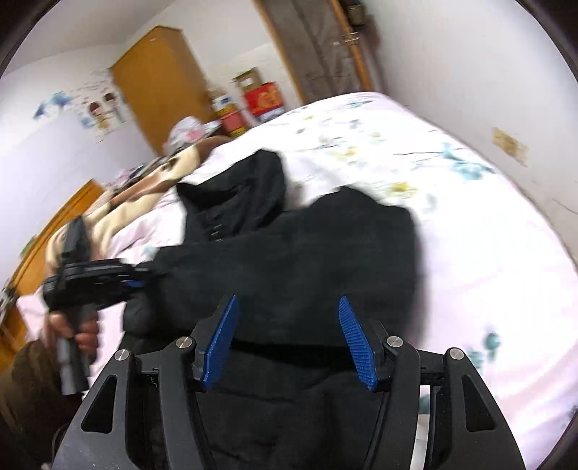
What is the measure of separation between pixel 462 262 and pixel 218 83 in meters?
2.83

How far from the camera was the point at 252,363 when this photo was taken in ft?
0.69

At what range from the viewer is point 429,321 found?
0.566 ft

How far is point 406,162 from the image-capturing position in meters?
0.32

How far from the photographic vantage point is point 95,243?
673mm

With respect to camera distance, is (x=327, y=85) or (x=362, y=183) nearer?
(x=362, y=183)

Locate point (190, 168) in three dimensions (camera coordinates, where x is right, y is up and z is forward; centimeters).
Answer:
(-47.7, 36.6, 97.6)

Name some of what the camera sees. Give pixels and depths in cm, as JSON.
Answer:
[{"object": "floral pink bedsheet", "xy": [452, 224], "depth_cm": 21.3}, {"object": "bed", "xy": [470, 235], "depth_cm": 19.1}, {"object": "wooden wardrobe", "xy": [163, 83], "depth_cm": 159.0}]

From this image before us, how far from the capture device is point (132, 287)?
247 millimetres

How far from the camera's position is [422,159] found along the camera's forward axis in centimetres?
30.2

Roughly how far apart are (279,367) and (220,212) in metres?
0.36

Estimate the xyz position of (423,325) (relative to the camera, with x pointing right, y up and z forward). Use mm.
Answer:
(131, -79, 173)

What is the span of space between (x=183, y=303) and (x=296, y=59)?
2.92 meters

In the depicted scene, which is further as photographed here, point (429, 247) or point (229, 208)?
point (229, 208)

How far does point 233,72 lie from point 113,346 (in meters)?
2.74

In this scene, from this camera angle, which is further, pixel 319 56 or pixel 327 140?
pixel 319 56

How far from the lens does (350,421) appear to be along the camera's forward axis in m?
0.13

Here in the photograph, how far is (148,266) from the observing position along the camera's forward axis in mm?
251
